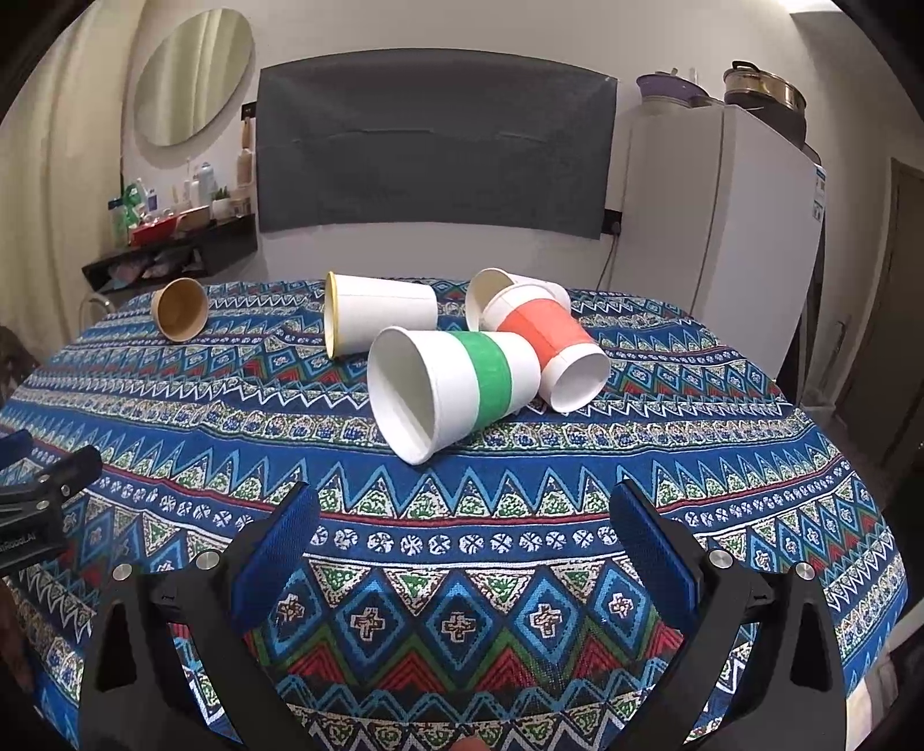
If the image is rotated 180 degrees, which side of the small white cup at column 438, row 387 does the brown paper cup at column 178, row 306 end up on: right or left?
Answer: Right
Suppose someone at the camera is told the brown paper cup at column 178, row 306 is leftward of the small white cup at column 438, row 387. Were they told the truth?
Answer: Yes
